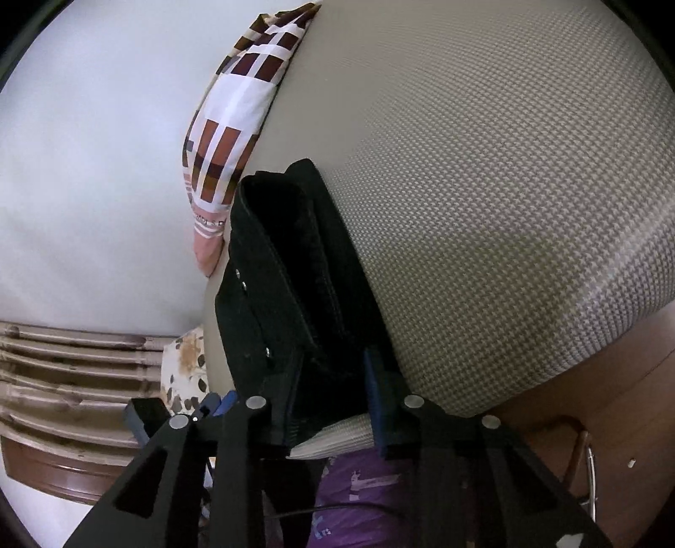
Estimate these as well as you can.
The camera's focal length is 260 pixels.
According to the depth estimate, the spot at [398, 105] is 0.126m from the camera.
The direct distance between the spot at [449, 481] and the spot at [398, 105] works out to 0.178m.
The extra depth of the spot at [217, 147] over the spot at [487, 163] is 0.304m.
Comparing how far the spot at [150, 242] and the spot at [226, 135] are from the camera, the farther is the spot at [150, 242].
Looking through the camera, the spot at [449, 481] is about 0.046m away.
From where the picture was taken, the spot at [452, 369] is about 0.097m away.
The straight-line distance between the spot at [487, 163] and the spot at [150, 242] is 0.937m.
